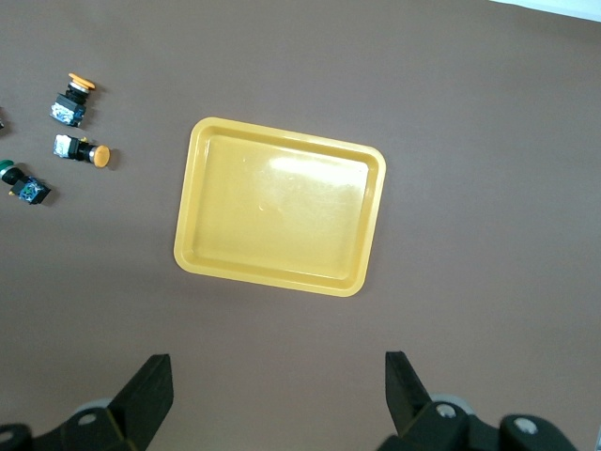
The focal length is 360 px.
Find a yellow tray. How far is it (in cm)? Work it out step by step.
Location: (281, 207)
Endpoints: (182, 191), (374, 225)
Apparent size = sqrt((374 - 182)^2 + (225 - 191)^2) = 195 px
Physical size ≈ 33.1 cm
Distance = focal length * physical size / apparent size = 360 * 33.1 / 195 = 61.1 cm
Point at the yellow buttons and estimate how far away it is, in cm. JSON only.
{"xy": [72, 99], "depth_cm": 58.8}
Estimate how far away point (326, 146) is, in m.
0.618
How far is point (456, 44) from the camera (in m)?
0.632
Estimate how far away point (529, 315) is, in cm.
67.8
